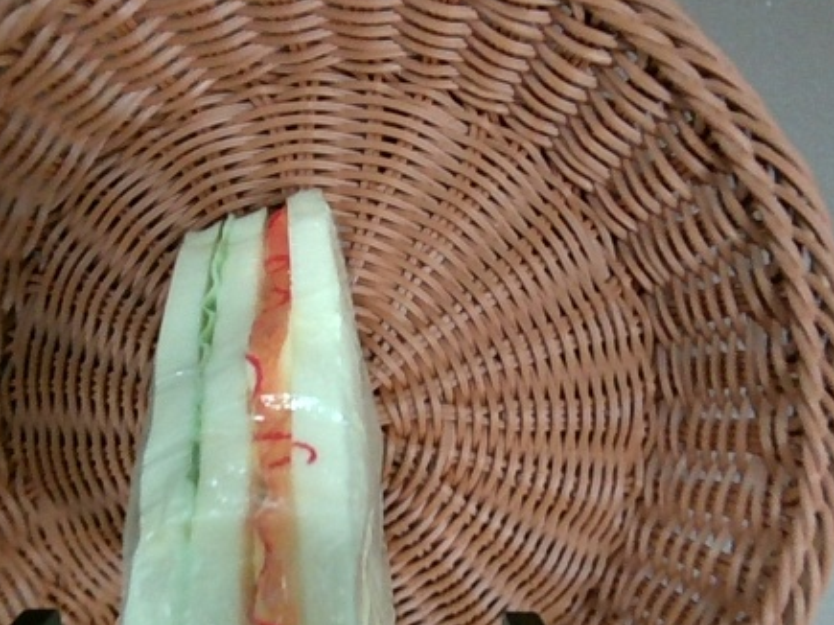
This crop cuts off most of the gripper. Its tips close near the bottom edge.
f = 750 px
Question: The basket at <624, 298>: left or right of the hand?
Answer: My answer: right.

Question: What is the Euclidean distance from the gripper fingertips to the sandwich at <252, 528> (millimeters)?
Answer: 24 millimeters from the fingertips.

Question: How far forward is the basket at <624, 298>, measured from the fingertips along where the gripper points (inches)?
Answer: About 3.3 inches.

